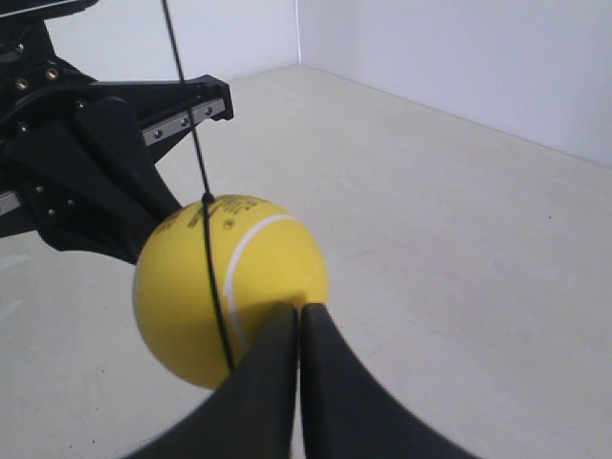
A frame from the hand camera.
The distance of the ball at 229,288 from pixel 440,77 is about 661 mm.
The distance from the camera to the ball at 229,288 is 110 mm.
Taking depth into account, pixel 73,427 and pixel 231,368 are 255 mm apart.
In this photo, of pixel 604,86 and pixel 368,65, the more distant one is pixel 368,65.
